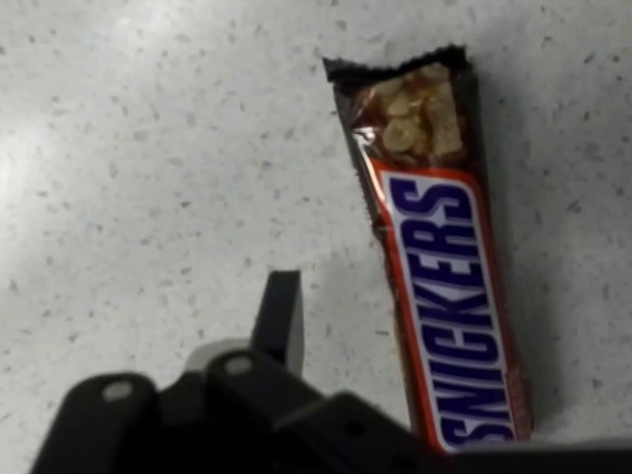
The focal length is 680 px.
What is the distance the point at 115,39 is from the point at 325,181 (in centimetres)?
6.5

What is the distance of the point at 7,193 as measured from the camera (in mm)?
193

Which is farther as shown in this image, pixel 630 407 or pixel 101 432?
pixel 630 407

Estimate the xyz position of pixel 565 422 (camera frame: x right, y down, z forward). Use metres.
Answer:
(0.071, 0.053, 0.192)

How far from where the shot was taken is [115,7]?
177 millimetres

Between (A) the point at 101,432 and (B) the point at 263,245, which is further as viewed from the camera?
(B) the point at 263,245

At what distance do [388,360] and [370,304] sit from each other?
0.017 metres

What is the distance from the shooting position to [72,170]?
190mm

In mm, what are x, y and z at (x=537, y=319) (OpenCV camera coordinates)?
(61, 23, 185)

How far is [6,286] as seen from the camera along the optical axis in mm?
201

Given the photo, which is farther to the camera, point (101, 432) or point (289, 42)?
point (289, 42)

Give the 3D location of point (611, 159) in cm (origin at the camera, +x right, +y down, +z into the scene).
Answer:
(7.6, -2.0, 17.2)

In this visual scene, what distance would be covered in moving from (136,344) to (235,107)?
75mm

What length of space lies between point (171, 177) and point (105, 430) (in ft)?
0.321

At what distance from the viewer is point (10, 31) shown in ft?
0.595

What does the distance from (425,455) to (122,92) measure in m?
0.134

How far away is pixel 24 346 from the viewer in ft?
0.674

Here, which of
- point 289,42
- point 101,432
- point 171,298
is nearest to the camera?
point 101,432

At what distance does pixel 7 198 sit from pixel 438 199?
0.389ft

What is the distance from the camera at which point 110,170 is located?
188 mm

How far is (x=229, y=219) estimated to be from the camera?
18.8 cm

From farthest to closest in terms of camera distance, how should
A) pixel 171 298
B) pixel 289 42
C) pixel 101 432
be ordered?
1. pixel 171 298
2. pixel 289 42
3. pixel 101 432

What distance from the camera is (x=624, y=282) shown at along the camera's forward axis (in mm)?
180
